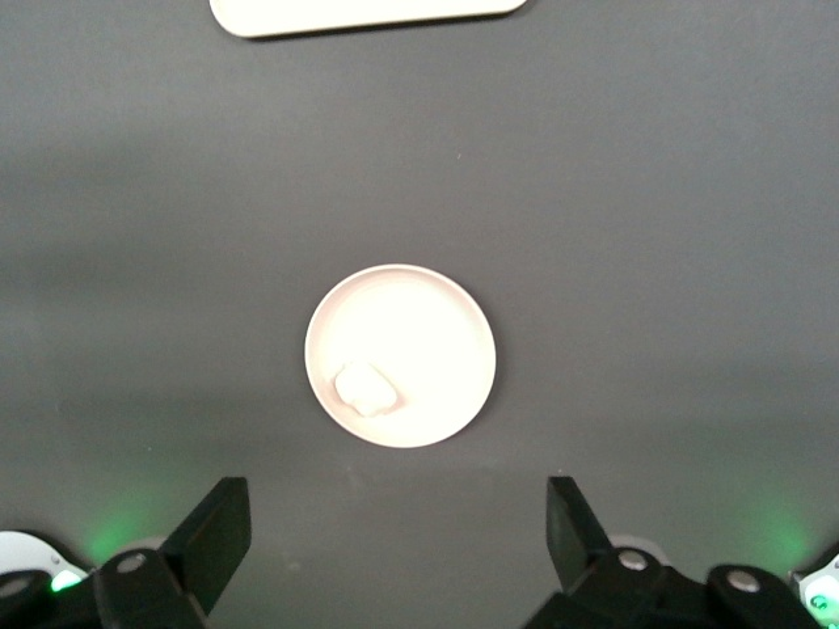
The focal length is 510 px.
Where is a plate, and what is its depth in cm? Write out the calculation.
Location: (400, 343)
Edge pixels: (306, 356), (494, 356)
Size in the image = 494 - 306 = 188 px
Actual size ≈ 19.5 cm
Distance = focal length · actual size / size in the image = 510 · 19.5 / 188 = 52.9 cm
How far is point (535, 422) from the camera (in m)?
0.553
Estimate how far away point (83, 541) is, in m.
0.633
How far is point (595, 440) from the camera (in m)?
0.554
